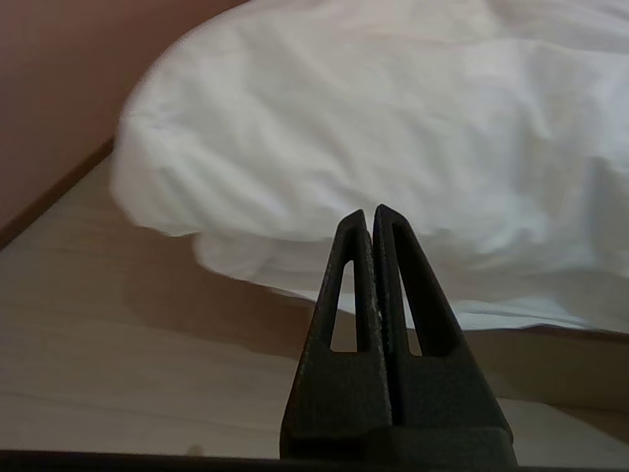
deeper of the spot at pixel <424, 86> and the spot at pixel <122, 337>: The spot at pixel <122, 337>.
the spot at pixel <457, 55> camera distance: 17.4 inches.
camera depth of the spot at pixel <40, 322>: 37.5 inches.
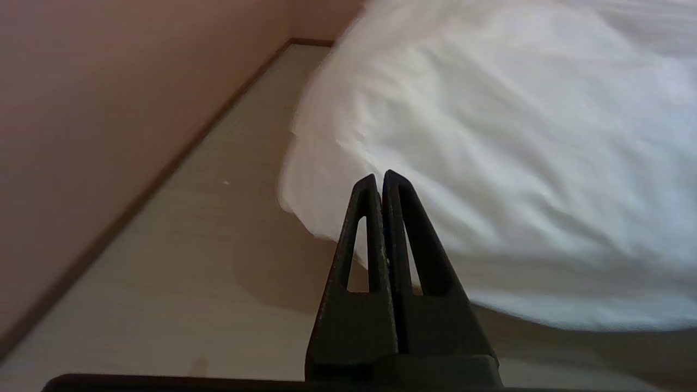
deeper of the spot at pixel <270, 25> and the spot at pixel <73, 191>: The spot at pixel <270, 25>.
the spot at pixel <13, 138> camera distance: 28.3 inches.
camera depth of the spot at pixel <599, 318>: 19.7 inches.
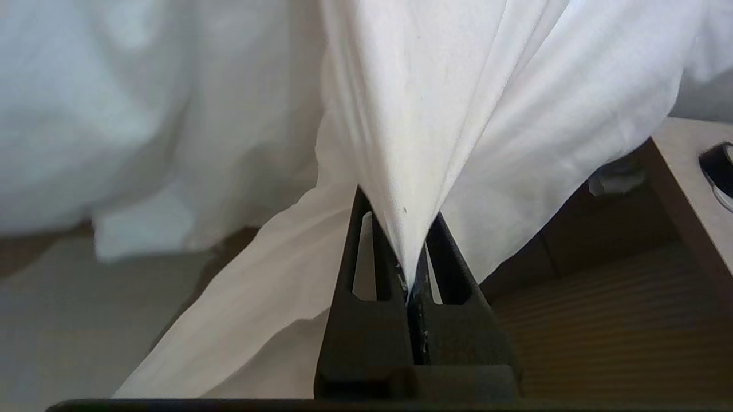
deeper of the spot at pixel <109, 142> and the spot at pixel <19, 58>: The spot at pixel <109, 142>.
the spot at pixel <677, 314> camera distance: 17.2 inches.
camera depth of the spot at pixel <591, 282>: 20.6 inches.
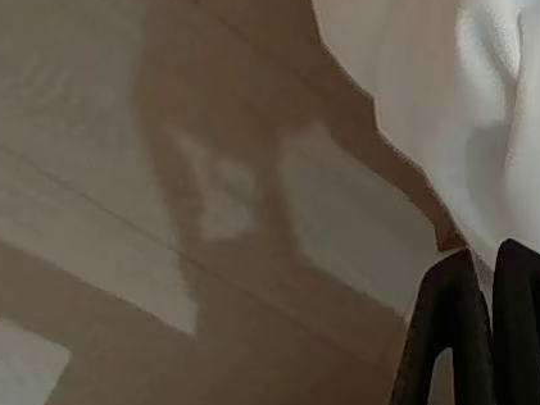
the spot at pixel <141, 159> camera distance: 29.0 inches.
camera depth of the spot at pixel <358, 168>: 30.3 inches.
